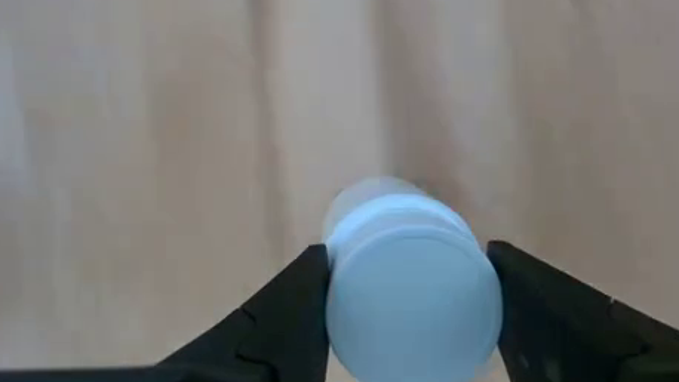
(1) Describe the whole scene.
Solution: Two black gripper fingers reach in from the lower corners and grip a pale bluish-white container with a smooth lid. Behind it is a blurry, light wood-toned surface with soft darker streaks. Nothing else stands out in view.
(2) From the camera, how far is point column 322, row 132? Tell me briefly.
Solution: Point column 322, row 132 is at a depth of 0.187 metres.
(3) depth of point column 200, row 107
Use a full sentence.
Solution: Seen from the camera, point column 200, row 107 lies at a depth of 0.200 metres.
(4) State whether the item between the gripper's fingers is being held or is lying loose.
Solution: Held in the gripper
(5) Which is closest to the camera between the small white pill bottle seen at column 411, row 296 and point column 356, row 184? Use a full sentence.
Solution: For the small white pill bottle seen at column 411, row 296 versus point column 356, row 184, closer to the camera is the small white pill bottle seen at column 411, row 296.
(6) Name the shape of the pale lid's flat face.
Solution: Round
